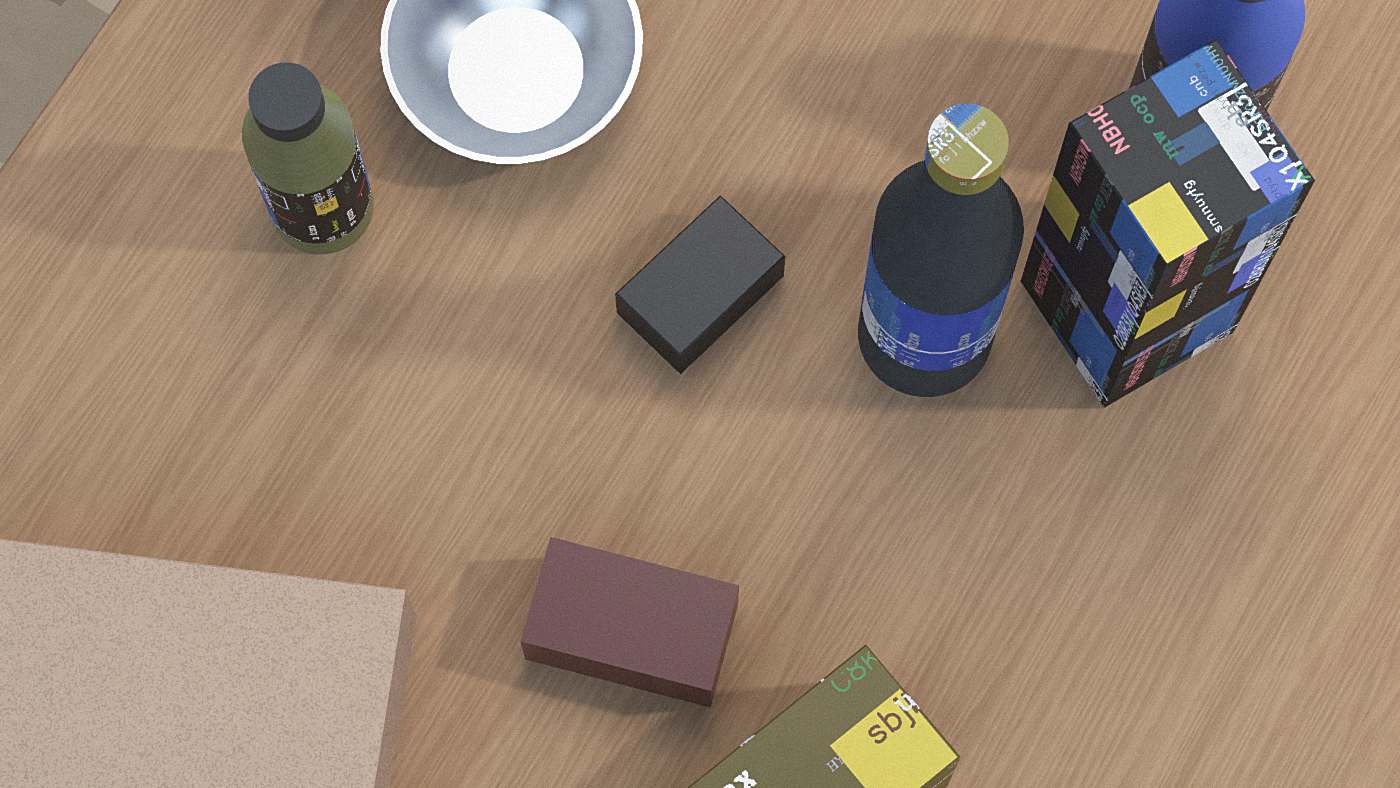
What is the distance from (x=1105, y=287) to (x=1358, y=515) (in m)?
0.17

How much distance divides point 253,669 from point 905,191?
1.093 ft

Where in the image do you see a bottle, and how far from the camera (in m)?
[942, 258], 1.211 m

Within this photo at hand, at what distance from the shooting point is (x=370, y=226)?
138.5 centimetres

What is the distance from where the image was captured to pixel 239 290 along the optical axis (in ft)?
4.52

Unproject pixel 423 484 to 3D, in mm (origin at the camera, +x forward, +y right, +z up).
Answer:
(1351, -121, -40)

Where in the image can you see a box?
[700,284]

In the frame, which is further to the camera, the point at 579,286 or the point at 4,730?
the point at 579,286

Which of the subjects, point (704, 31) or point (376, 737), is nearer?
point (376, 737)

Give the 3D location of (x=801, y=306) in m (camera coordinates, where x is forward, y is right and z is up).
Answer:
(1.374, 0.045, 0.039)

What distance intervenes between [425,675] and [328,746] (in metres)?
0.07

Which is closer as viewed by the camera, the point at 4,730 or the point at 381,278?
the point at 4,730

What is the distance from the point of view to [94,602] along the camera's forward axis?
4.206 ft

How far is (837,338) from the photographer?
1.37 metres

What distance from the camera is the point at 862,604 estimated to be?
1.33 meters

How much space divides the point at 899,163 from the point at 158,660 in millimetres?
398

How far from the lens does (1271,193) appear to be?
1.19m

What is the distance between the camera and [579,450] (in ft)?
4.45

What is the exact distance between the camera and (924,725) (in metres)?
1.25
